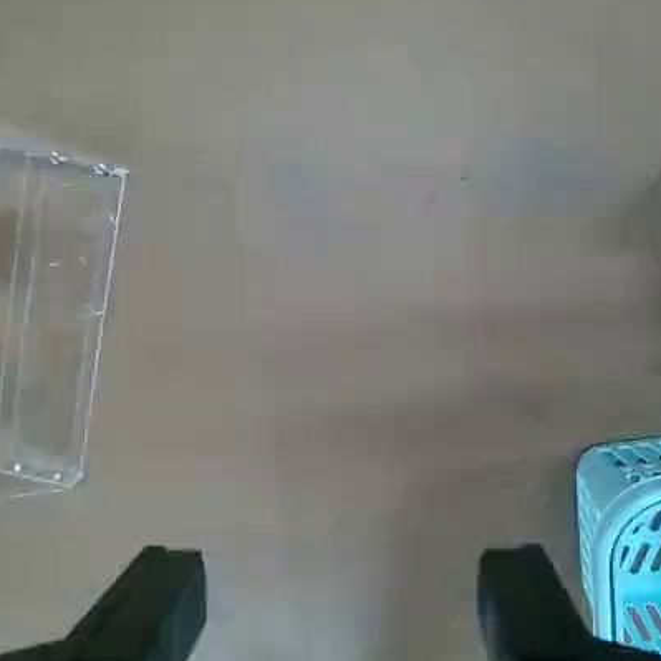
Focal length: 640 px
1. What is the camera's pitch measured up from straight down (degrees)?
around 11 deg
